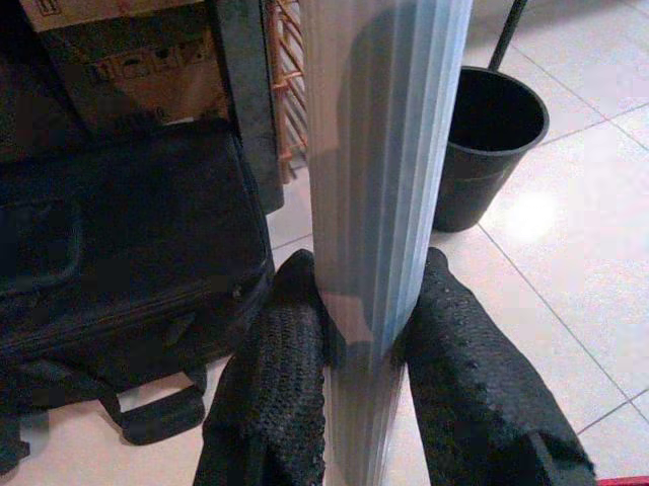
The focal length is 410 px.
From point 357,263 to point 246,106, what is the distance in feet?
2.303

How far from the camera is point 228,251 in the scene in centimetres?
60.6

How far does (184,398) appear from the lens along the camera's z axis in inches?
27.66

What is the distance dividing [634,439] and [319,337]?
2.954ft

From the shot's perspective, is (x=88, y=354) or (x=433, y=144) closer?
(x=433, y=144)

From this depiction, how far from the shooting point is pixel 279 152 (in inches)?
34.95

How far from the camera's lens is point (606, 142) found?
110.8cm

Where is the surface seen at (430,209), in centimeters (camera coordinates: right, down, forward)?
(1.7, -0.5, 6.6)

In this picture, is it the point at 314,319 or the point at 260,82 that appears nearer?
the point at 314,319

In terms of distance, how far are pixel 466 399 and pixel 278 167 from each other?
840mm

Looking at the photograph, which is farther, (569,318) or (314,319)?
(569,318)

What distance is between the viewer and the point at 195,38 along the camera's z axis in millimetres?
742

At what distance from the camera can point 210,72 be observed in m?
0.807

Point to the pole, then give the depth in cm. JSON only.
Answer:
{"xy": [380, 203], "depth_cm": 6.1}

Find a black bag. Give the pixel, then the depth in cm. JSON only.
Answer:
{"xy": [113, 244], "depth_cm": 61.8}

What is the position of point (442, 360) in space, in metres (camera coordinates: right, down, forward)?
(0.018, 0.019, 0.065)

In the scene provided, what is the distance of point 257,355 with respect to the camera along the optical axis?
0.209ft

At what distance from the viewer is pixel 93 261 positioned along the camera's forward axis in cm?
60.1
